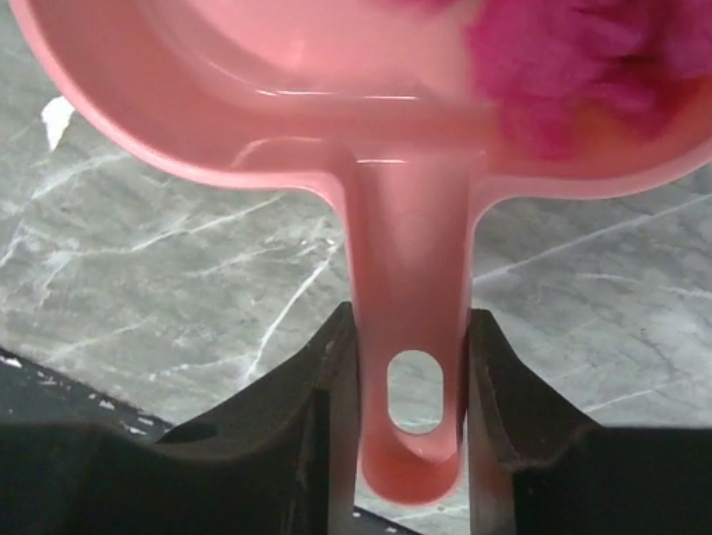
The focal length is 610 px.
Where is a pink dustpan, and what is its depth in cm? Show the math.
Pixel: (270, 81)
Edge pixels: (421, 11), (421, 502)
Apparent size = 502 - 11 = 491 px
Physical size: about 10.9 cm
Distance = focal length * physical size / apparent size = 610 * 10.9 / 491 = 13.5 cm
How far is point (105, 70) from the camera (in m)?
0.115
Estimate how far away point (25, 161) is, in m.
0.167
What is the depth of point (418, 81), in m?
0.137
